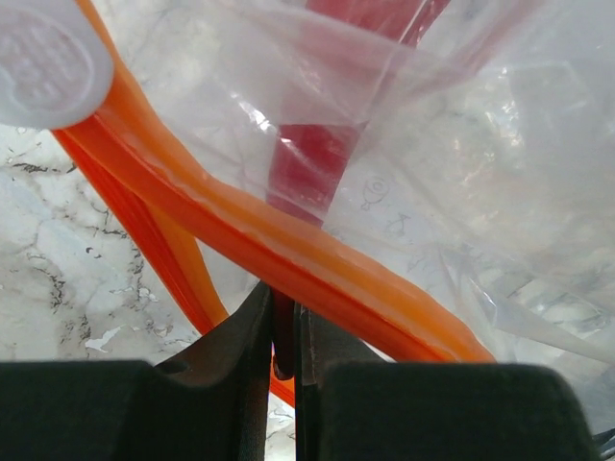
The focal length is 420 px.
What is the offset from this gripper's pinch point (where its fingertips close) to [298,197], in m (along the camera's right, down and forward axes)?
(0.004, -0.033, 0.006)

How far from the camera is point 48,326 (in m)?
0.171

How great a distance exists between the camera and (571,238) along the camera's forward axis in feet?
0.580

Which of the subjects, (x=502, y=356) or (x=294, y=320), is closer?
(x=294, y=320)

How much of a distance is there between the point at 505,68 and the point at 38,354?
0.216m

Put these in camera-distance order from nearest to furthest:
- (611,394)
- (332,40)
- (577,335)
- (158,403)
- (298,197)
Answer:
(158,403) < (332,40) < (298,197) < (577,335) < (611,394)

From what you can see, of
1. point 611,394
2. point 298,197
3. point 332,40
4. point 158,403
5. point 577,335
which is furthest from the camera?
point 611,394

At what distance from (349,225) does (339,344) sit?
82 millimetres

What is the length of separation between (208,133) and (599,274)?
0.593 ft

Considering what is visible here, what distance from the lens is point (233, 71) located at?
0.135 metres

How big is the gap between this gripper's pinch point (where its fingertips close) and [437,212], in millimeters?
67

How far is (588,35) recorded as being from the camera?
0.462ft

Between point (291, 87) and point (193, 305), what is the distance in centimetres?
8.2

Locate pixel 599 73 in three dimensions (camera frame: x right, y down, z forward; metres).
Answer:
(0.104, -0.056, 0.147)

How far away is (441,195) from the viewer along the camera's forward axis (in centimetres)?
16.2

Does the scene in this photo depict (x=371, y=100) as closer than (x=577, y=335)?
Yes

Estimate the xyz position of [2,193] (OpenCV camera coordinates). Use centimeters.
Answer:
(-10.7, -1.3, 14.5)

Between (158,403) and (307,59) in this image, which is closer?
(158,403)

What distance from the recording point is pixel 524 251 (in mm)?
178

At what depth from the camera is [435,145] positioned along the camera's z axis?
153 millimetres

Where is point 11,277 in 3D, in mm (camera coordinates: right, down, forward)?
(-115, 18, 159)

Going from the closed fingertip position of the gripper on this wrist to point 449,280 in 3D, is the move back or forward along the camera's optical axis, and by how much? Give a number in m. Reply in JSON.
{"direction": "forward", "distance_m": 0.032}

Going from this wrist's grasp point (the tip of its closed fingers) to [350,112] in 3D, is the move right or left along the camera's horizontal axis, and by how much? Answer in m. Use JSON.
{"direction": "right", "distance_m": 0.022}

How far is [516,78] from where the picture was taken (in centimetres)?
14.5

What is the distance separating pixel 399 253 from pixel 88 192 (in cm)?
12.0

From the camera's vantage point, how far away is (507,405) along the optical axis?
32 millimetres

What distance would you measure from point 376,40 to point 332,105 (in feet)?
0.080
